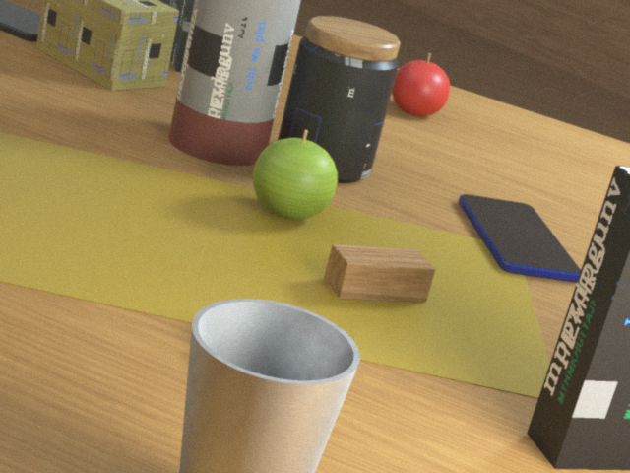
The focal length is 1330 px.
Input: How much jaw opening does the block at (379, 273) require?
Output: ~0.04 metres.
Input: Sanity check: how long is the block at (379, 273) really?
Output: ~0.08 metres.
Input: Please compare the block at (379, 273) and the phone at (519, 238) and say which is nearer to the camera.
Output: The block.
Input: Camera-to-box at (110, 39) range?
Output: ~1.25 metres.
